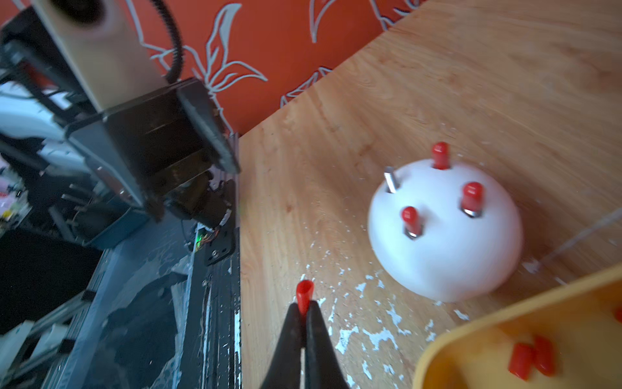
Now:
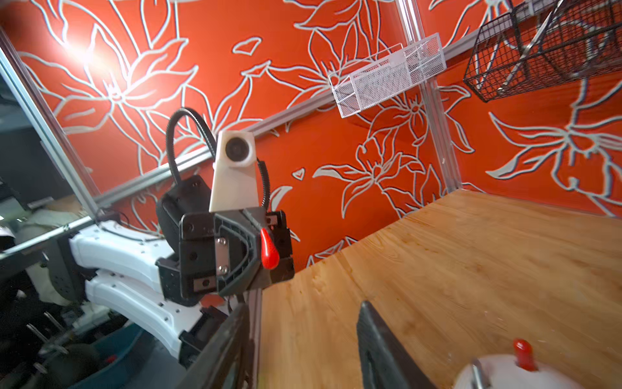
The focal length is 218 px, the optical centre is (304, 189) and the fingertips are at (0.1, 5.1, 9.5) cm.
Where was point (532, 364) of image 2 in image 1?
[446, 163]
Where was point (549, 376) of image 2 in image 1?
[460, 172]
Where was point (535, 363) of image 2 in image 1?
[449, 162]
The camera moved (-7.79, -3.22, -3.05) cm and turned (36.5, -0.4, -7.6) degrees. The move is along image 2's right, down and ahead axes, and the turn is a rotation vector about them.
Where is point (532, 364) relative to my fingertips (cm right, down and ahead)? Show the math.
Same point in image 1: (446, 163)
Lens distortion: small
Corrected for the turn = (446, 163) rotated by (-36.5, 0.4, 7.6) degrees = (466, 338)
Disparity in x = 466 − 532 = -66 px
Pixels from centre = 466 − 304 = 162 px
Depth = (focal length × move right − pixels from centre × move ahead) / disparity = (218 × (-7.79) − 162 × (-3.05)) / (-66) = (-1698.22 − (-494.1)) / (-66) = -1204.12 / (-66) = 18.2 cm
Right of the camera ≈ 19.1 cm
Down from the camera ≈ 13.6 cm
From the fingertips = (right, down, depth) − fingertips = (19.1, 13.6, 18.2) − (0.1, 5.1, 9.5) = (19.0, 8.5, 8.7) cm
Would the fingertips close on that exact spot? no
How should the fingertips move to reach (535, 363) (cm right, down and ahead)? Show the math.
Same point in image 1: (449, 162)
Lens distortion: small
Corrected for the turn = (449, 162) rotated by (-36.5, 0.4, 7.6) degrees = (469, 337)
Disparity in x = 469 − 535 = -66 px
Pixels from centre = 469 − 304 = 165 px
Depth = (focal length × move right − pixels from centre × move ahead) / disparity = (218 × (-7.79) − 165 × (-3.05)) / (-66) = (-1698.22 − (-503.25)) / (-66) = -1194.97 / (-66) = 18.1 cm
Right of the camera ≈ 19.2 cm
Down from the camera ≈ 13.5 cm
From the fingertips = (right, down, depth) − fingertips = (19.2, 13.5, 18.1) − (0.1, 5.1, 9.5) = (19.1, 8.4, 8.6) cm
Would the fingertips close on that exact spot? no
